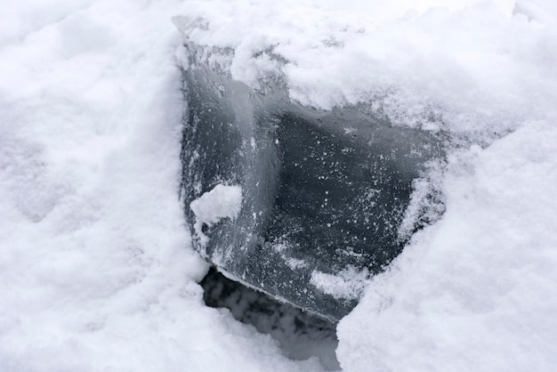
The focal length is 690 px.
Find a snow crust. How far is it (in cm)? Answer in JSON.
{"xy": [215, 207], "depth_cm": 105.5}
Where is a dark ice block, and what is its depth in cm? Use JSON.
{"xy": [296, 186], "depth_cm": 97.5}
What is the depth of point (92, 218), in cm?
108.7
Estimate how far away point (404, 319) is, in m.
0.84
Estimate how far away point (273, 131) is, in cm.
98.6
